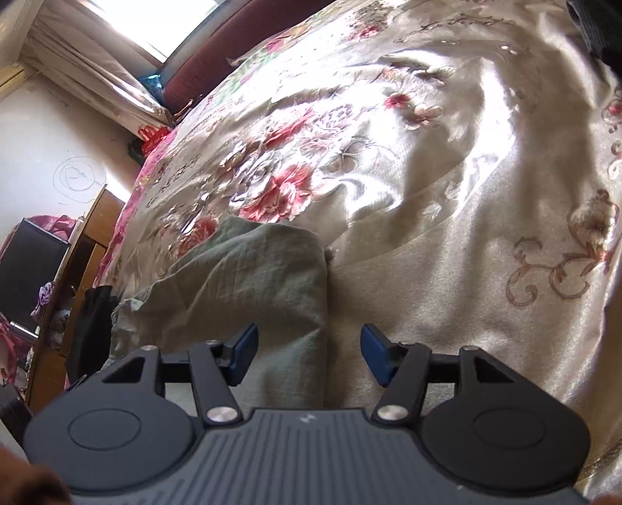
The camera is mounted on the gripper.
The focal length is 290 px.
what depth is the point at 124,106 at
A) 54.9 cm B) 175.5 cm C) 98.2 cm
B
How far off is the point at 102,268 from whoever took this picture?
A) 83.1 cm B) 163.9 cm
A
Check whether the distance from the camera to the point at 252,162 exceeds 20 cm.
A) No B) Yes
B
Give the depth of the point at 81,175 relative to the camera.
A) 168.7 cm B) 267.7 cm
A
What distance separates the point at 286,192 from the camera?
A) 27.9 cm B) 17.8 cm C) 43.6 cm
A
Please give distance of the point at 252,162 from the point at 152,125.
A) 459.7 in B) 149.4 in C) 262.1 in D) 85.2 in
D
